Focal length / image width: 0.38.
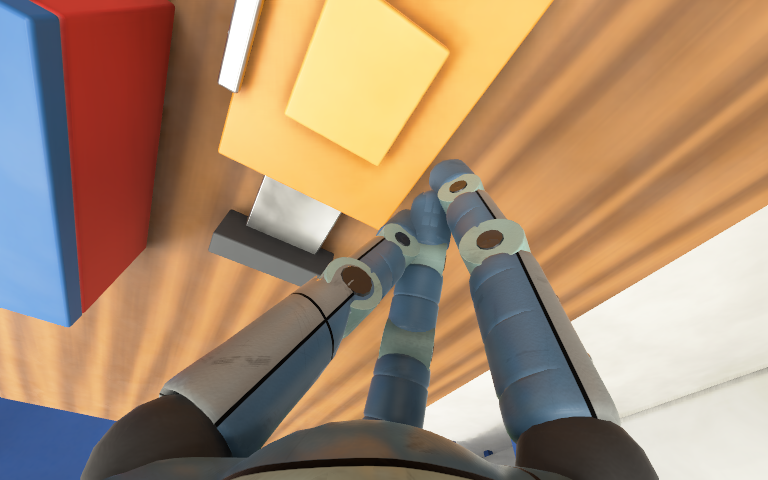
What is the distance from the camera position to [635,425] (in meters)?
2.279

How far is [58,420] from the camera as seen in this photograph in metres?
1.879

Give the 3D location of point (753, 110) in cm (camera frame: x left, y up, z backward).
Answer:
(-24.7, 8.6, -20.6)

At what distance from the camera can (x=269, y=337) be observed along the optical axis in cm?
6.1

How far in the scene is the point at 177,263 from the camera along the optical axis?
1.034 feet

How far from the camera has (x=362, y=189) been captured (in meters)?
0.209

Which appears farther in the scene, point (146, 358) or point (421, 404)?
point (146, 358)

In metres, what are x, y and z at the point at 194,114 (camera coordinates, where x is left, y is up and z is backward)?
(0.134, 0.089, -0.218)

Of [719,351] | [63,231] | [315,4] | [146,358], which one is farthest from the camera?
[719,351]

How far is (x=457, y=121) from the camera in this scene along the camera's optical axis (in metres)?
0.178

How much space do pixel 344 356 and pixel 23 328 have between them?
41.7 cm

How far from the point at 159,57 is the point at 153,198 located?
12.6 cm

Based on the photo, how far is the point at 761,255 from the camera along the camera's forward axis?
1.297 metres

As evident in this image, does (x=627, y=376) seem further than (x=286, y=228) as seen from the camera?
Yes

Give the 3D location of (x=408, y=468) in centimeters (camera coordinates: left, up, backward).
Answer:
(-0.2, -1.9, -2.6)

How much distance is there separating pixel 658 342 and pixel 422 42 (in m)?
2.283

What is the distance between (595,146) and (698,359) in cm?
245.5

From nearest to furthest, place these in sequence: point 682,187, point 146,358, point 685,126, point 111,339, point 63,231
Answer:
point 63,231 < point 685,126 < point 682,187 < point 111,339 < point 146,358

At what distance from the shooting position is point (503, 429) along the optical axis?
8.487ft

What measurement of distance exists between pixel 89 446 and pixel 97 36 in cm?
275.6

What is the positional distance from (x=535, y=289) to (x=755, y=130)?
28.3 centimetres

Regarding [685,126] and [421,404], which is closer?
[421,404]

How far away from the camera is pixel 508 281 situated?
2.76 inches
